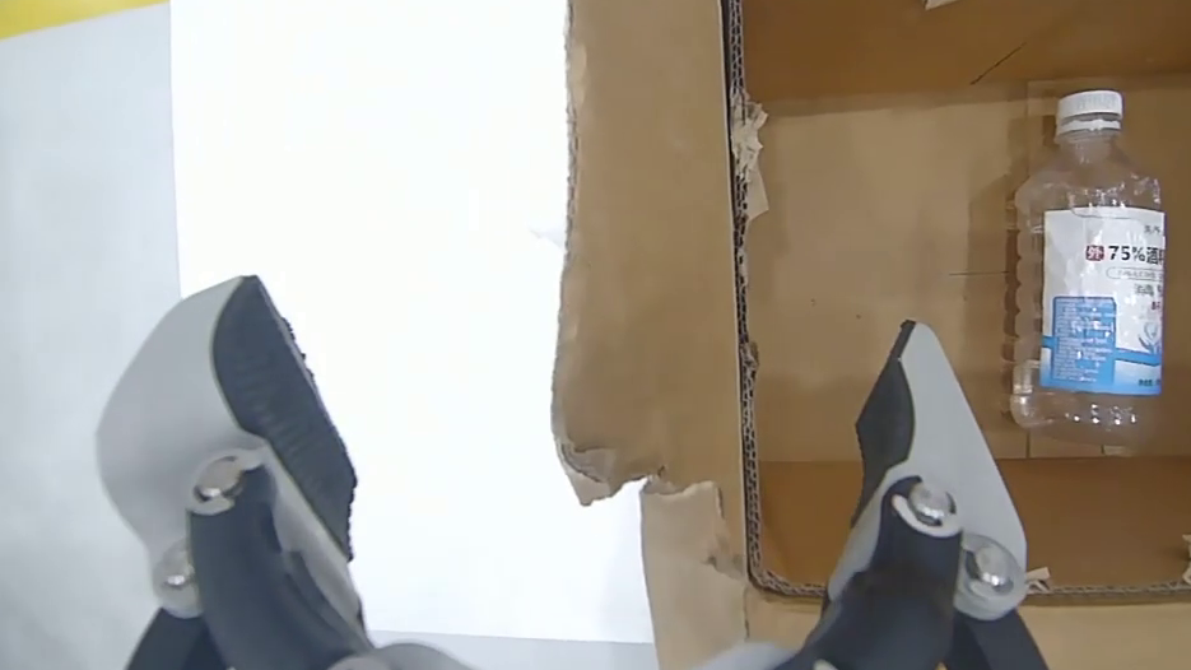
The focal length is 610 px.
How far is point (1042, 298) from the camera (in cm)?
31.2
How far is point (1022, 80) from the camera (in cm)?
34.4
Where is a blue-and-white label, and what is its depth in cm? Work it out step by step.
Location: (1106, 256)
Edge pixels: (1099, 393), (1106, 207)
Span in pixels = sqrt((1106 - 1099)**2 + (393 - 207)**2) = 186 px
Actual span ~ 9.2 cm
Distance = focal length * actual span / span in pixels = 610 * 9.2 / 186 = 30.2 cm
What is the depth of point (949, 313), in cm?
35.8
